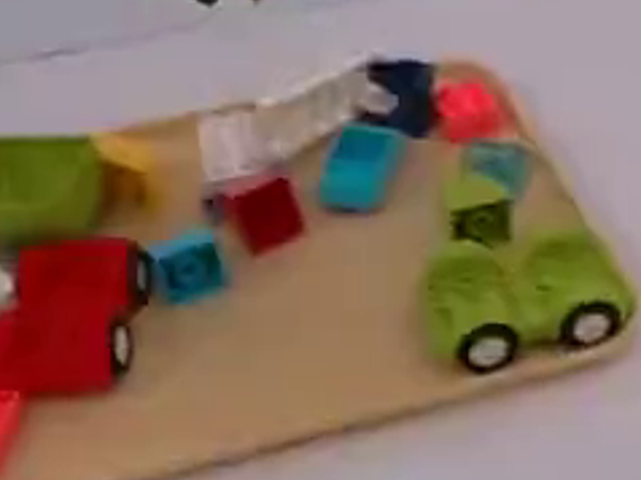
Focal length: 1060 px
From the camera's view, is it untrue that the blue block at pixel column 189, row 262 is not to the right of the green toy car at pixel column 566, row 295?
1) yes 2) no
2) no
If this photo were rotated a quarter turn anticlockwise, which part would the green toy car end up in, top or bottom?
1) bottom 2) top
2) top
Is a right pan the correct fix for the blue block at pixel column 189, row 262 being off-centre?
1) yes 2) no
2) no
